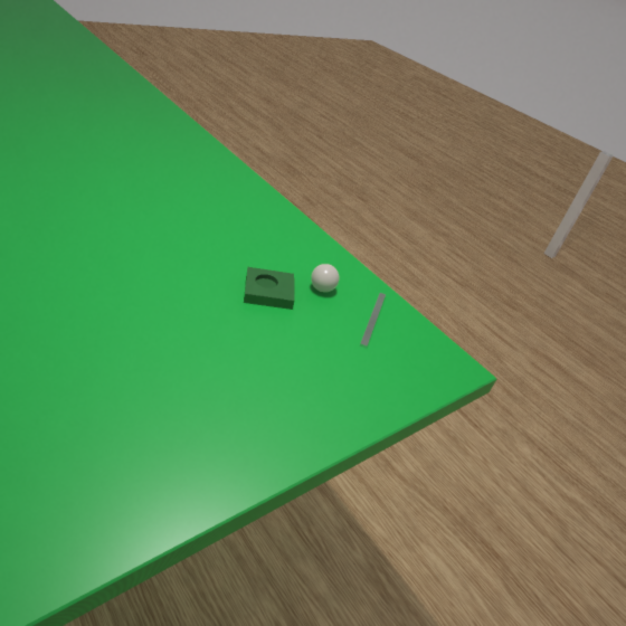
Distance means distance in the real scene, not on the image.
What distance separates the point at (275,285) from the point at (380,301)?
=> 6.0 inches
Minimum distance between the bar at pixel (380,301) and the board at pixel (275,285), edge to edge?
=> 4.0 inches
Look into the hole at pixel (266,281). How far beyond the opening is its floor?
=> 0.3 inches
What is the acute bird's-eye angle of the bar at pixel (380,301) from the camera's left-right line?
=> 72 deg
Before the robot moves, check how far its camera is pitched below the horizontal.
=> 37 deg
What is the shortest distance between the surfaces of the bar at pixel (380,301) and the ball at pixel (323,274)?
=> 2.4 inches
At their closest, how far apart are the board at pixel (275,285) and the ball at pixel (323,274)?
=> 0.9 inches
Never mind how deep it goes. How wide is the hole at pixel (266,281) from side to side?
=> 1.2 inches
